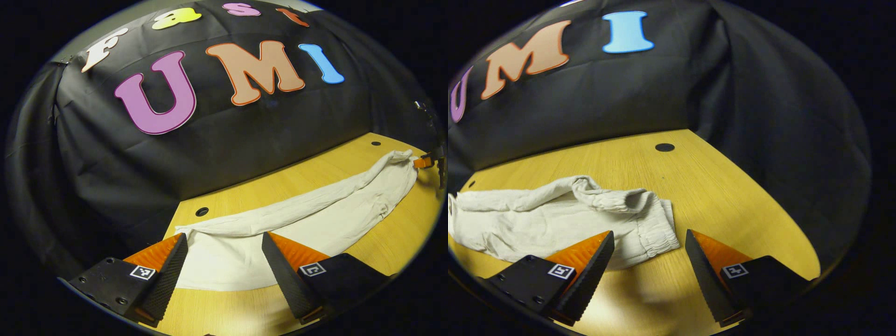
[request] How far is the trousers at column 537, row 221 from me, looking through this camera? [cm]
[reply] 13.3 cm
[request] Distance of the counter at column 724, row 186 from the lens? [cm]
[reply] 26.6 cm
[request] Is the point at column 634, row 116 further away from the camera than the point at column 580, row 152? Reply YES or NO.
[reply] YES
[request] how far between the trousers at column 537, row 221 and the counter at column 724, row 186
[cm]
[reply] 31.8 cm
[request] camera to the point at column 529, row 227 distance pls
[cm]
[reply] 12.0 cm
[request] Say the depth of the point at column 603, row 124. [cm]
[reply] 46.1 cm
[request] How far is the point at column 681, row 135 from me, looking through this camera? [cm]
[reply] 51.6 cm
